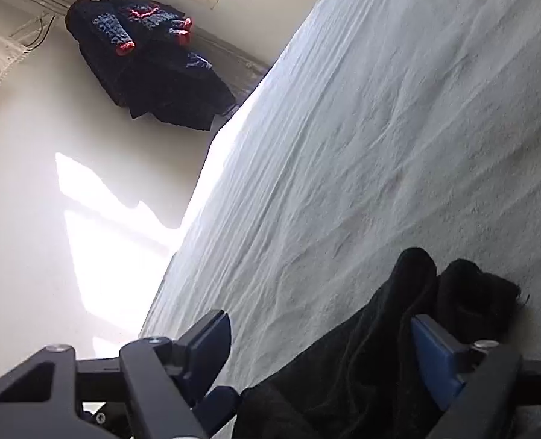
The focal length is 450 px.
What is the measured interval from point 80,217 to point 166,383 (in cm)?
223.4

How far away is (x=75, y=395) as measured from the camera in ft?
0.23

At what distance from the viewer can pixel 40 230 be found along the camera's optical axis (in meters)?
1.96

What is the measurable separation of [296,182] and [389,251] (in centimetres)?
30.0

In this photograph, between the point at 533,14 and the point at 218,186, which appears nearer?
the point at 533,14

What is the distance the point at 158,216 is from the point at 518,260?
2.27 m

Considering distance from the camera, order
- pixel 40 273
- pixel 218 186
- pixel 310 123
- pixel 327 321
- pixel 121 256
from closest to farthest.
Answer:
pixel 327 321 < pixel 310 123 < pixel 218 186 < pixel 40 273 < pixel 121 256

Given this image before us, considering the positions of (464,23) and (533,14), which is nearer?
(533,14)

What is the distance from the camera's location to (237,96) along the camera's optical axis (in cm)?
263.5

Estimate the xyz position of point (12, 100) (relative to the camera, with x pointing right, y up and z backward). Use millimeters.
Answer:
(-1485, 658, -2191)

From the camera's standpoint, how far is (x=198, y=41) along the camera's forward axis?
2558 millimetres

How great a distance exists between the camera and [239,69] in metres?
2.65

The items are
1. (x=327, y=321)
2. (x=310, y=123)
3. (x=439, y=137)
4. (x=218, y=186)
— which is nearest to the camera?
(x=439, y=137)

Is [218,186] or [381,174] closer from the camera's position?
[381,174]

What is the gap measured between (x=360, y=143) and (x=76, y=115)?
92.99 inches

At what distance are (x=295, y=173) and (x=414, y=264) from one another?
44.9cm

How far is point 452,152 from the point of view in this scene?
0.885ft

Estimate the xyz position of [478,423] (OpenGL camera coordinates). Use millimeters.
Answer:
(32, -33, -60)

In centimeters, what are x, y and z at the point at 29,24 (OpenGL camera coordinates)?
(-161.8, 125.9, -245.1)

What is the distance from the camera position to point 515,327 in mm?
149

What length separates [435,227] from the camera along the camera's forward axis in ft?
0.83

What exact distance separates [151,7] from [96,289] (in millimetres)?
1603

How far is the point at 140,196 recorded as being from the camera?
2341 millimetres
